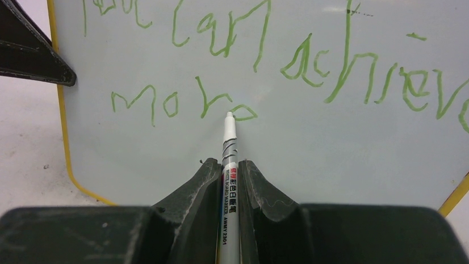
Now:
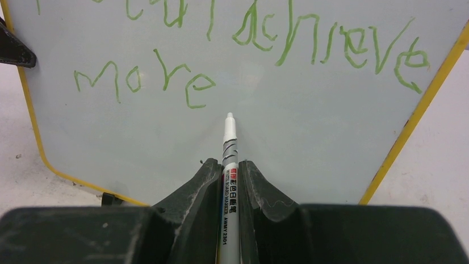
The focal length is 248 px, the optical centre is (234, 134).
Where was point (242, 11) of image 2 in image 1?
[294, 45]
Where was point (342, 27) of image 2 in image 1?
[402, 68]
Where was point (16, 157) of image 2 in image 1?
[44, 167]
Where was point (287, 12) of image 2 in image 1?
[343, 49]
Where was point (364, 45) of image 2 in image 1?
[426, 88]
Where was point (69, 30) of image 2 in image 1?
[112, 52]
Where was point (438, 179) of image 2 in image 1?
out of view
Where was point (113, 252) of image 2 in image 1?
on the gripper
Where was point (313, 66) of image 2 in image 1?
[366, 106]
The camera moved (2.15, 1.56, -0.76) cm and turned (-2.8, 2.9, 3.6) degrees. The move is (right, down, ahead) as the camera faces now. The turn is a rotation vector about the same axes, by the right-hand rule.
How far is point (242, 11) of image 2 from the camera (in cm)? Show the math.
Match in image 1: (294, 45)
Lens distortion: small
Without the rotation = (294, 45) rotated by (2.8, -2.9, -3.6) degrees = (276, 29)
Shift in x = 276 - 242 = 34 px
Pixels from centre = 276 - 234 = 42 px
Depth = (focal length · move right - pixels from centre · move ahead) / shift = (248 · 2.15 - 42 · (-0.76)) / 34 = (533.2 - (-31.92)) / 34 = 565.12 / 34 = 16.6 cm
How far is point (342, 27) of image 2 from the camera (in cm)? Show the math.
Match in image 1: (402, 68)
Lens distortion: small
Without the rotation = (402, 68) rotated by (2.8, -2.9, -3.6) degrees = (382, 47)
Shift in x = 382 - 342 = 40 px
Pixels from centre = 382 - 234 = 148 px
Depth = (focal length · move right - pixels from centre · move ahead) / shift = (248 · 2.15 - 148 · (-0.76)) / 40 = (533.2 - (-112.48)) / 40 = 645.68 / 40 = 16.1 cm
